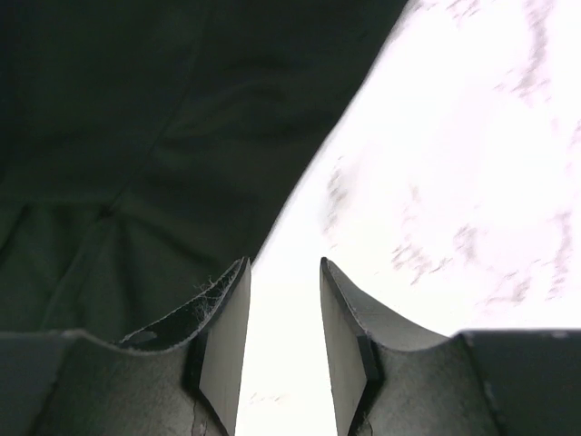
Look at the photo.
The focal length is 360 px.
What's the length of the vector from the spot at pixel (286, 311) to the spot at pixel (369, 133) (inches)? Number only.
5.5

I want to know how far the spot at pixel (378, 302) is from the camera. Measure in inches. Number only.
3.9

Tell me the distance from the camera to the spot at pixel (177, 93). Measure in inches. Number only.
8.7

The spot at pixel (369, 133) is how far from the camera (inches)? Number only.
9.5

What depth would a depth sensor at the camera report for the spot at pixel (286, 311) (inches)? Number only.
10.2

